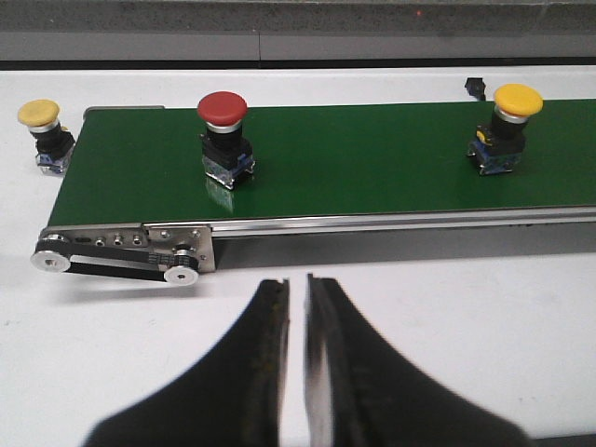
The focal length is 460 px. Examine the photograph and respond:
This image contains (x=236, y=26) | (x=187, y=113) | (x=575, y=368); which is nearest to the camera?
(x=575, y=368)

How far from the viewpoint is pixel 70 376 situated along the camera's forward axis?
0.351m

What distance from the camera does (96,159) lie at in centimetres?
41.3

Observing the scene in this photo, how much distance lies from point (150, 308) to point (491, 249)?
1.064ft

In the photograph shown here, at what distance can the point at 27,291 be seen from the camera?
399 millimetres

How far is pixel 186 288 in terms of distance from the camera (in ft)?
1.338

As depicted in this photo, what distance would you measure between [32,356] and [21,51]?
0.434 meters

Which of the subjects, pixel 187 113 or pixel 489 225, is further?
pixel 187 113

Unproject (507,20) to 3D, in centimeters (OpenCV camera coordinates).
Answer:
(27.4, -23.9, 60.6)

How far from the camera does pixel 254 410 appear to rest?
0.061 m

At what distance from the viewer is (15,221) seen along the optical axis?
1.475 ft

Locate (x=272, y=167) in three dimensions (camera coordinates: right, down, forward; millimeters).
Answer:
(-24, -32, 415)

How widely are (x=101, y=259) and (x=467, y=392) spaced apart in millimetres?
310

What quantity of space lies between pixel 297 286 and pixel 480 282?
0.170 metres

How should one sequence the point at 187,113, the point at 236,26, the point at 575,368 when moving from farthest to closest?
the point at 236,26 → the point at 187,113 → the point at 575,368

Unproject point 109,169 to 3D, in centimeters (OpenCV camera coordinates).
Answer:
(-16.7, -2.9, 40.4)

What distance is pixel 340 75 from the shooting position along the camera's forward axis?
2.090 feet

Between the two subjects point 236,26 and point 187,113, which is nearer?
point 187,113

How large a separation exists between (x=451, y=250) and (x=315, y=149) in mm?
166

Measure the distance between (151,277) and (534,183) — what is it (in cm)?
34.3

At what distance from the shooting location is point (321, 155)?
42.8 cm

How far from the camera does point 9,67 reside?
618 millimetres

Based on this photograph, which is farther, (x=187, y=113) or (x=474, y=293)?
(x=187, y=113)
